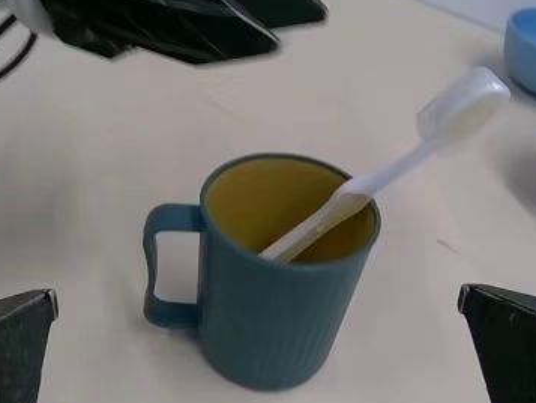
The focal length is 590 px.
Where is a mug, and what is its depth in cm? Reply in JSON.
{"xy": [266, 318], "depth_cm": 24.9}
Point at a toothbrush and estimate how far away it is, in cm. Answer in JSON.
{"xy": [473, 99], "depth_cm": 22.4}
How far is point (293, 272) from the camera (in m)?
0.230
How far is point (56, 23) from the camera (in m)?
0.236
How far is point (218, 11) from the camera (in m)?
0.202
